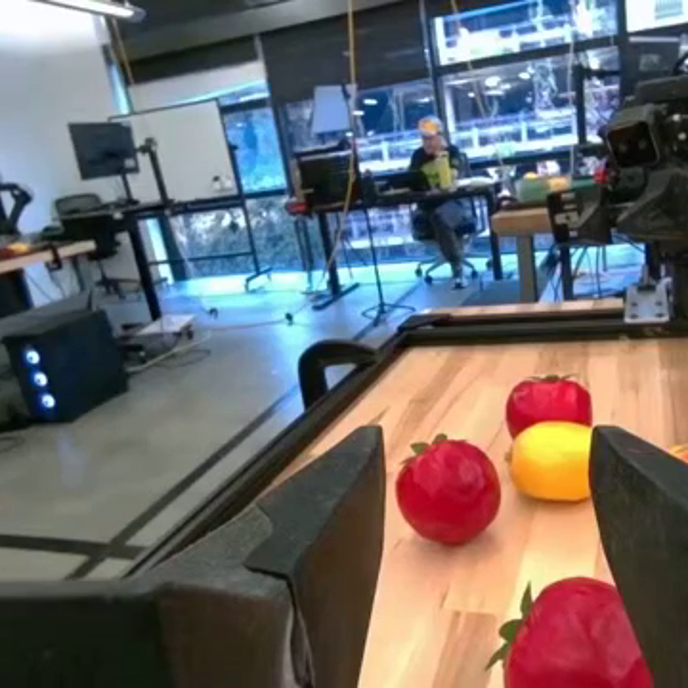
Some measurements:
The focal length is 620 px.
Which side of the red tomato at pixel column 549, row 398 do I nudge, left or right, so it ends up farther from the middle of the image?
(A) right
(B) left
(B)
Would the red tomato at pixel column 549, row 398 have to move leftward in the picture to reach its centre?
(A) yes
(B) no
(A)
